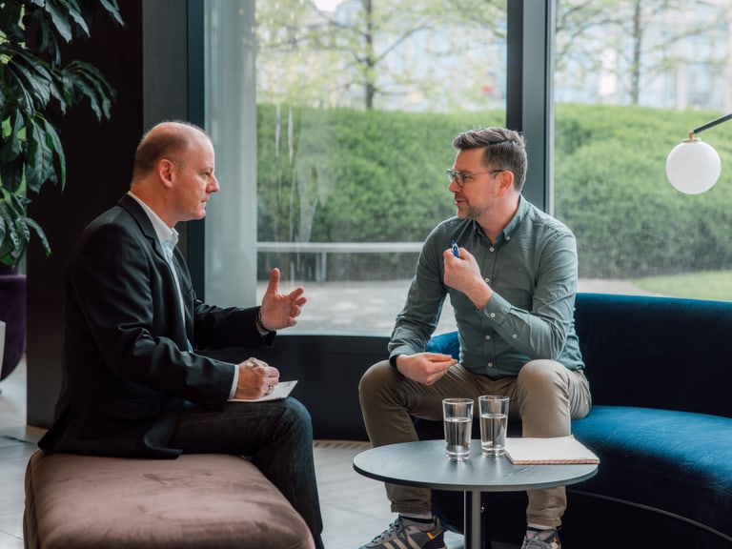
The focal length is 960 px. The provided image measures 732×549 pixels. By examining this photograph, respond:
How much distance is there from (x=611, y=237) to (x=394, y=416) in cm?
167

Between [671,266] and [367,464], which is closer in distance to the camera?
[367,464]

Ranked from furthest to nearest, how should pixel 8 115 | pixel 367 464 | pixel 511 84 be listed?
pixel 511 84 > pixel 8 115 > pixel 367 464

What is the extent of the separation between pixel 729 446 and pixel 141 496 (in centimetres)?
152

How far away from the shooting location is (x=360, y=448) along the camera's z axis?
13.9 feet

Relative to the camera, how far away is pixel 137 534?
172cm

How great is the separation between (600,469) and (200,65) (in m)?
2.64

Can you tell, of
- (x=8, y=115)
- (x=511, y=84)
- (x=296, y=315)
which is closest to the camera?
(x=296, y=315)

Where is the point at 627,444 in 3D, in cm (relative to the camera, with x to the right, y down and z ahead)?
(71, 46, 262)

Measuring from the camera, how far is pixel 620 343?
319 centimetres

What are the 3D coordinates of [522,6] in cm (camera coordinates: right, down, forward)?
(65, -111, 399)

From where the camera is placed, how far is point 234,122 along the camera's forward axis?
4430 mm

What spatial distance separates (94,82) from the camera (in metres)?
3.73

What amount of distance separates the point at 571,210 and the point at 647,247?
1.16ft

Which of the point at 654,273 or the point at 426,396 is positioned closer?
the point at 426,396

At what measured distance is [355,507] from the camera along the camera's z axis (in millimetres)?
3416

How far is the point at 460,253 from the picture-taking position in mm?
2721

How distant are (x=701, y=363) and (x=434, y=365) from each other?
94 centimetres

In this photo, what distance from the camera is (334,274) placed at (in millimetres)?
4457

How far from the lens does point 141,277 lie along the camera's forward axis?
7.32 feet

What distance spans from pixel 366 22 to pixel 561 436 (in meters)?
2.44

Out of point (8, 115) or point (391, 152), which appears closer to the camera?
point (8, 115)

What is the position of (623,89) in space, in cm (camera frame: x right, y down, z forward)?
(108, -78, 404)
